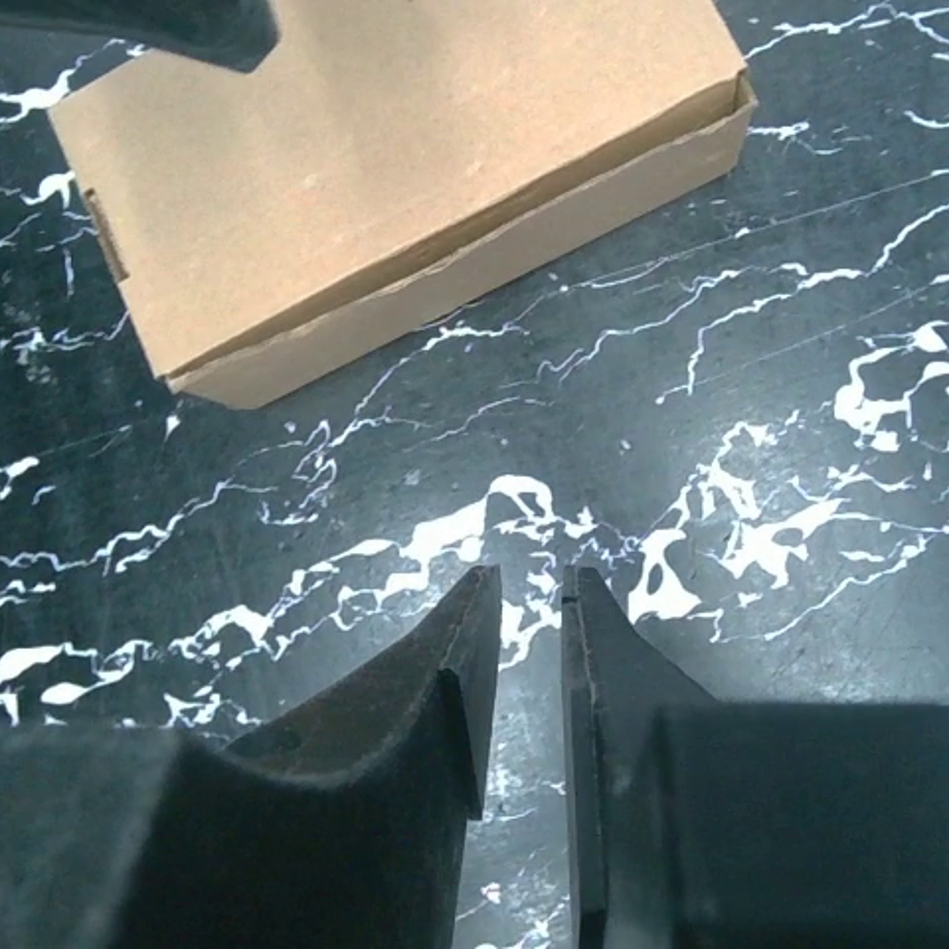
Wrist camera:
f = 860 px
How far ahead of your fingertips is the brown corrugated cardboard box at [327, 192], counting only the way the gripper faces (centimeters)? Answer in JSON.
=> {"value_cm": 13.0}
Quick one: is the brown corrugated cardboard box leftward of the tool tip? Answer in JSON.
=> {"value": true}
